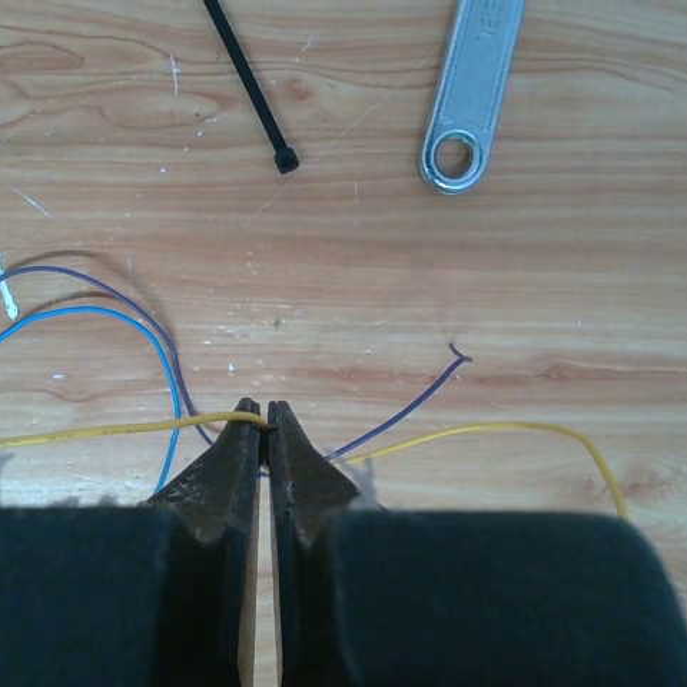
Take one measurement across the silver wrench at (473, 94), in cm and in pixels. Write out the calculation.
Actual size ≈ 2.4 cm
Edges: (440, 86), (501, 101)
Apparent size = √((501 - 440)² + (101 - 86)²) = 63 px
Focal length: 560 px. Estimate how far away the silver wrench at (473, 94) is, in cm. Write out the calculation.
Depth = focal length · actual size / apparent size = 560 · 2.4 / 63 = 21.3 cm
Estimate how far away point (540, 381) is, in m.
0.24
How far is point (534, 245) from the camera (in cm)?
23.0
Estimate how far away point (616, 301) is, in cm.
23.8
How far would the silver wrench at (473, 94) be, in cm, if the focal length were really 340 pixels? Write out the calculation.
Depth = focal length · actual size / apparent size = 340 · 2.4 / 63 = 13.0 cm
